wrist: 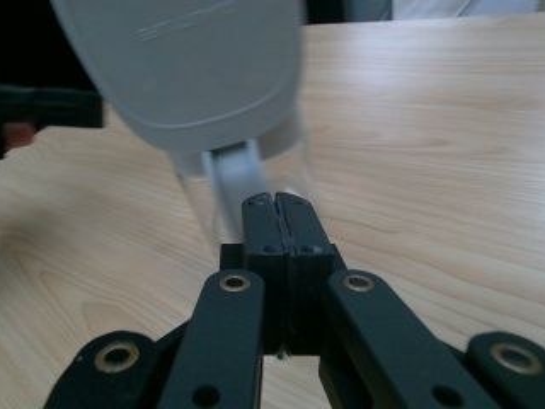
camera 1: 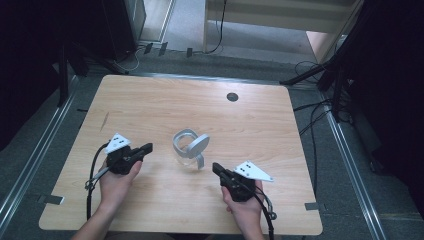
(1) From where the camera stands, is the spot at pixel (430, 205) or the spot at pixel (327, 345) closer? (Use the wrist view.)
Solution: spot at pixel (327, 345)
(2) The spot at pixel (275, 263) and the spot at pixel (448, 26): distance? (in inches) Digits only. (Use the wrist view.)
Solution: 17.5
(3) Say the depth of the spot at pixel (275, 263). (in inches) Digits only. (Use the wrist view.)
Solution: 3.2
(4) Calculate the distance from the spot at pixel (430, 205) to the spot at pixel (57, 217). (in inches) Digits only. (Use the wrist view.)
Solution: 11.5
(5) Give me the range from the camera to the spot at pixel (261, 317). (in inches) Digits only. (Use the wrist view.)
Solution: 2.5
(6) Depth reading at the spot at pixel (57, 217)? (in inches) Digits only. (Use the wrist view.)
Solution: 12.1
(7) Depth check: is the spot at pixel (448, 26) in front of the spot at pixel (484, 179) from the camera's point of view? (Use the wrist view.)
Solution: no
